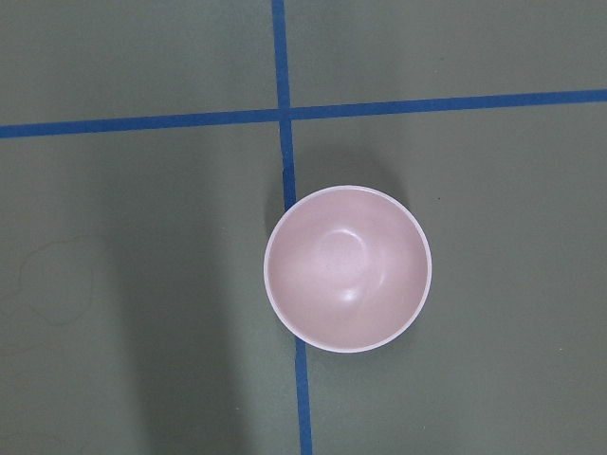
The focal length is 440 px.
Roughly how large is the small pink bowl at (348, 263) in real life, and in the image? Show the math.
True span ≈ 12.0 cm
Opposite edges: (264, 269), (431, 269)
Span in the image = 431 - 264 = 167 px
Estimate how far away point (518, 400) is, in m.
0.389
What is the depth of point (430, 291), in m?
0.385
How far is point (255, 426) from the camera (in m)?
0.386
